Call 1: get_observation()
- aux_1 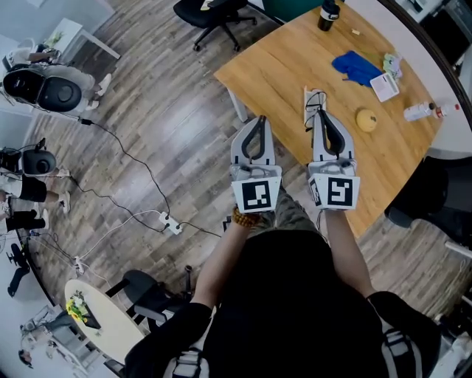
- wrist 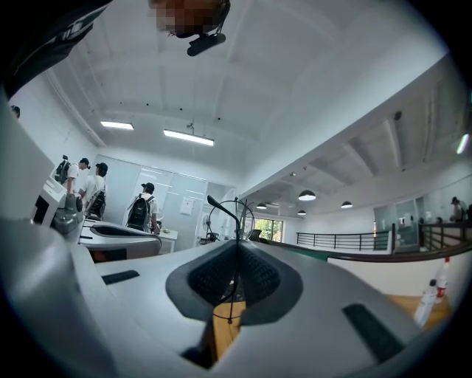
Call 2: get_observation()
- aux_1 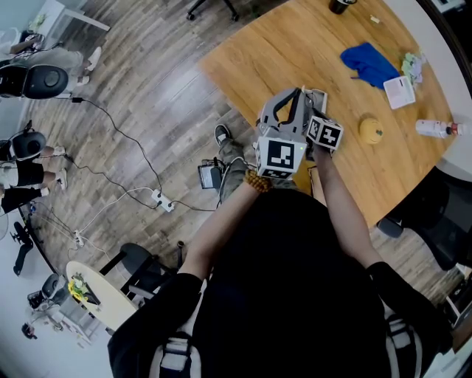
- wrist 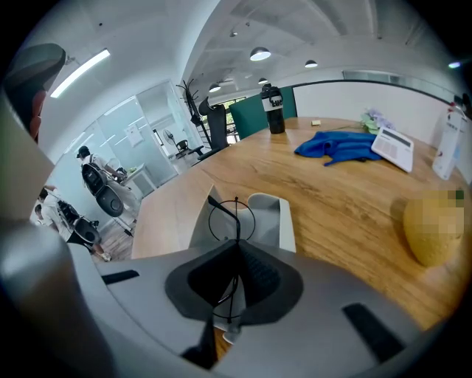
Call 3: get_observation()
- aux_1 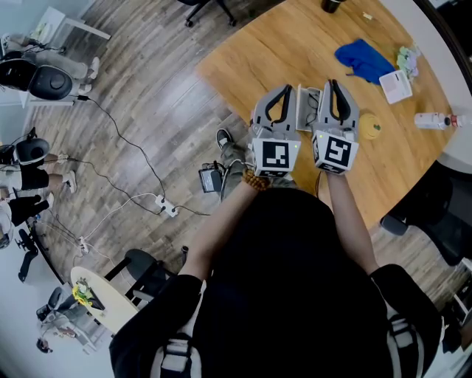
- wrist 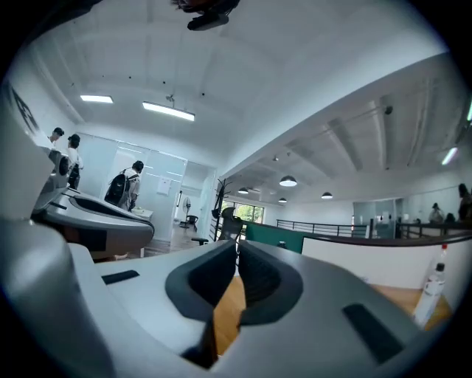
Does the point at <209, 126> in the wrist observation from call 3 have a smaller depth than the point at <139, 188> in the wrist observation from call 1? No
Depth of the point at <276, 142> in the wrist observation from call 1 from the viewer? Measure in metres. 2.08 m
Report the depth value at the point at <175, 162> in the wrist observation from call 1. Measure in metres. 3.13 m
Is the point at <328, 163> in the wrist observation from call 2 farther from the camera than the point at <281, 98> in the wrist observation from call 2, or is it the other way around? The point at <281, 98> in the wrist observation from call 2
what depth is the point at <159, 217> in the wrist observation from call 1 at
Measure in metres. 2.06 m
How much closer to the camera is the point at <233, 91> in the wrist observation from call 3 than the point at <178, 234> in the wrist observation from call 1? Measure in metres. 0.54 m
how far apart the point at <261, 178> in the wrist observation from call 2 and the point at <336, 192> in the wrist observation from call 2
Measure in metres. 0.14 m
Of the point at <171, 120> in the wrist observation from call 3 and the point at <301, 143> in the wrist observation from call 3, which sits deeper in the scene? The point at <301, 143> in the wrist observation from call 3
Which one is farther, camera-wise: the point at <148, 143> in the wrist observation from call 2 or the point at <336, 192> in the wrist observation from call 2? The point at <148, 143> in the wrist observation from call 2
